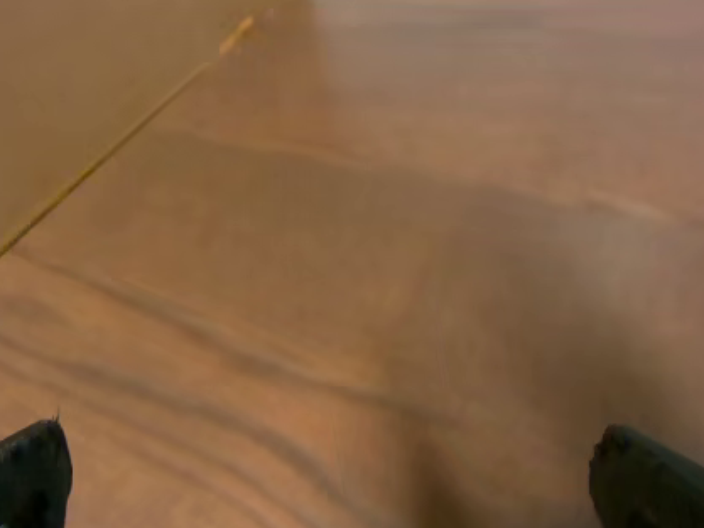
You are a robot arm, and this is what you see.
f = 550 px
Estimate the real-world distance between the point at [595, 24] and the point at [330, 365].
42.4 cm
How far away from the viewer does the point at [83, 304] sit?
42.6 cm
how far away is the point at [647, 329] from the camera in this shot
31.2 cm
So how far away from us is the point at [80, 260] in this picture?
46.3 cm
